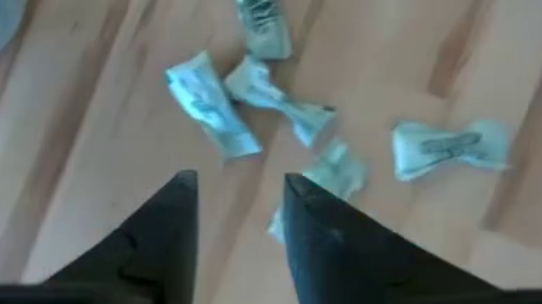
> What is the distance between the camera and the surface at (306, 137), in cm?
about 24.2 centimeters
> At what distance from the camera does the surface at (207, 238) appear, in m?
about 0.244 meters
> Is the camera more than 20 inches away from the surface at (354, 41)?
nope
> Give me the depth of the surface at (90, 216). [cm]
about 23.3 centimeters
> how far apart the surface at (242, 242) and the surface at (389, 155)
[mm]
about 91 millimeters
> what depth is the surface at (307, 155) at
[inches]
about 9.8 inches
